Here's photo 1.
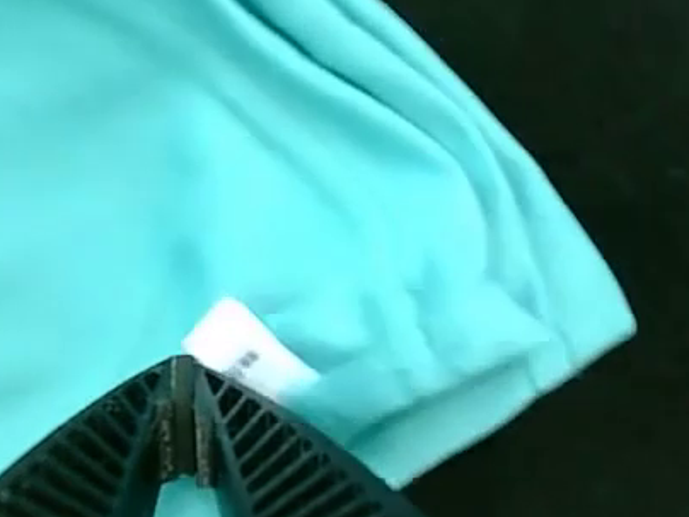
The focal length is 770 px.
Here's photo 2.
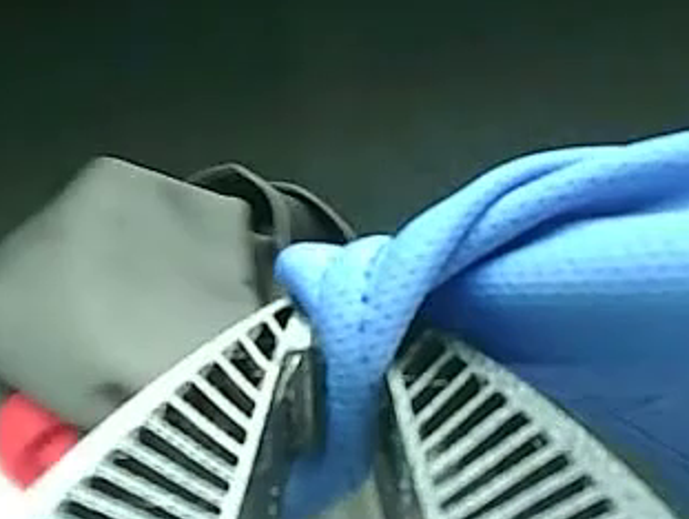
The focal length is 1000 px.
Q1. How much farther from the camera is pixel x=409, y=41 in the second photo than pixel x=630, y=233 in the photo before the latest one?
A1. 32.1 cm

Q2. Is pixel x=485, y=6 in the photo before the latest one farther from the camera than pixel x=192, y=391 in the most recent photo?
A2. yes

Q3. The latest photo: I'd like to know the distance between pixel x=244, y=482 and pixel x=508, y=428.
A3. 2.8 cm

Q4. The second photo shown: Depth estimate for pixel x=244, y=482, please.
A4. 10.1 cm

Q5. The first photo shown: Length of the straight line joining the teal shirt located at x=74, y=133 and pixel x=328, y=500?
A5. 9.4 cm

